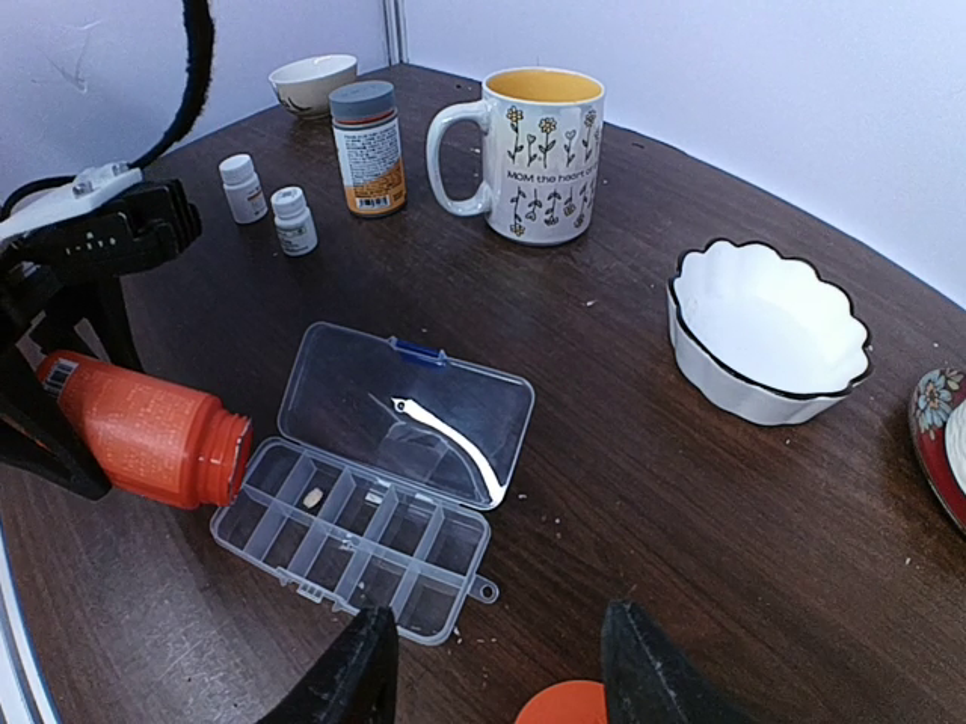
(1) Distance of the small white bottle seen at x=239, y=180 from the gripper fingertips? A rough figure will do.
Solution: 43 cm.
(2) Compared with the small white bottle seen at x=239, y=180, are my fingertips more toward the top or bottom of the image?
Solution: Bottom.
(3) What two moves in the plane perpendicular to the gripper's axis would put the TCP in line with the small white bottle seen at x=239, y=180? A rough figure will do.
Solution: Left by 22 cm / up by 7 cm.
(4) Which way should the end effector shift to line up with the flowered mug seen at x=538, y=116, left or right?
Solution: Right.
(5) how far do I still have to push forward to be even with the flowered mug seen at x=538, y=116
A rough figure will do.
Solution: 28 cm.
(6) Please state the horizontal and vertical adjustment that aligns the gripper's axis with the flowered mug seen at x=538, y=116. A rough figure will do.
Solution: Right by 3 cm / up by 11 cm.
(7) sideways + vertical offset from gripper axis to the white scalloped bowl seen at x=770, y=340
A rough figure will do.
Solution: Right by 19 cm / down by 3 cm.
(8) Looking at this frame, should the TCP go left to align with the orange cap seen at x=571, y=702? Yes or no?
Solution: No.
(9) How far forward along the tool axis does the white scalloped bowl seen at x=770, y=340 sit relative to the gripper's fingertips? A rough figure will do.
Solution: 23 cm.
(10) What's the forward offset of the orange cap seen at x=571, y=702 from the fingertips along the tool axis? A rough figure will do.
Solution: 4 cm.
